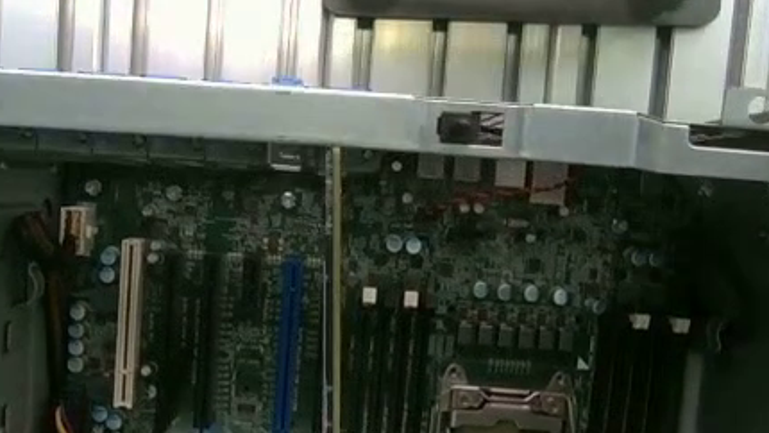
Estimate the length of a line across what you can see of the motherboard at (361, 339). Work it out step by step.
Actual size ≈ 27.5 cm
Endpoints: (66, 353), (597, 329)
Size in the image = √((597 − 66)² + (353 − 329)²) = 532 px
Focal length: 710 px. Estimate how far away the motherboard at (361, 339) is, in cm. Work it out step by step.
Depth = focal length × actual size / size in the image = 710 × 27.5 / 532 = 36.7 cm
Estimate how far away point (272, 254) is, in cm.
36.5
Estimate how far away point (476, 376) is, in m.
0.367
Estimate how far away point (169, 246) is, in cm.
36.4
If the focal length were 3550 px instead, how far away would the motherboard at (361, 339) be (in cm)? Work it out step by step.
Depth = focal length × actual size / size in the image = 3550 × 27.5 / 532 = 183.5 cm
